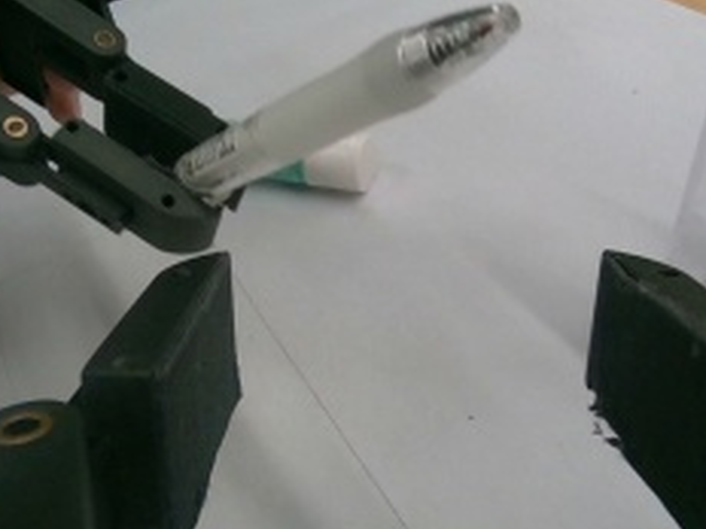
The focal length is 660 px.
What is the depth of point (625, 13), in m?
0.376
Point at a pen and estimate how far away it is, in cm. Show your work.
Position in the image: (366, 89)
Edge pixels: (333, 70), (365, 125)
Span in pixels = √((365 - 333)² + (125 - 70)²) = 64 px
Physical span ≈ 1.0 cm
Depth = focal length × physical span / span in pixels = 660 × 1.0 / 64 = 10.3 cm
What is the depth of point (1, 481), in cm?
6.0
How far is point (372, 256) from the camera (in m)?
0.267
